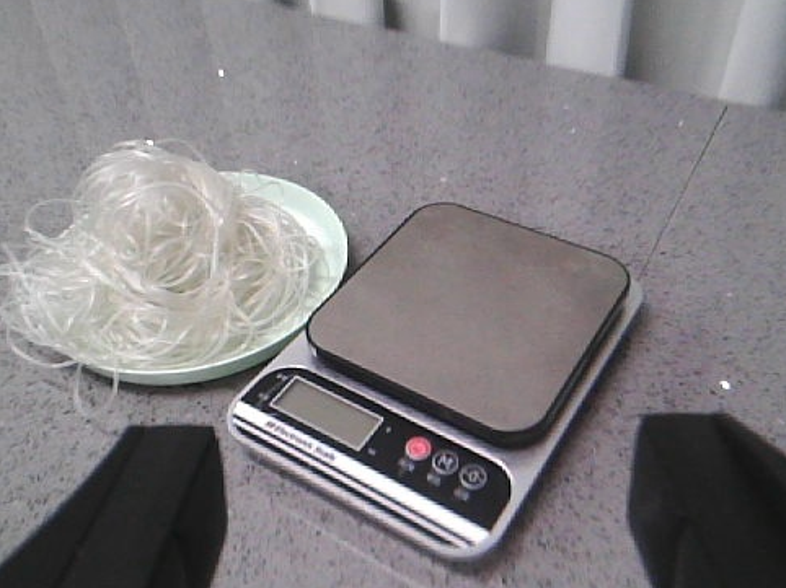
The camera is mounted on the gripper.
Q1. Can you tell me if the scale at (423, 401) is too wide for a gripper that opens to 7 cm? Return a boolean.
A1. True

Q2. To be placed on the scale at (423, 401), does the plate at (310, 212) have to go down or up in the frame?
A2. Down

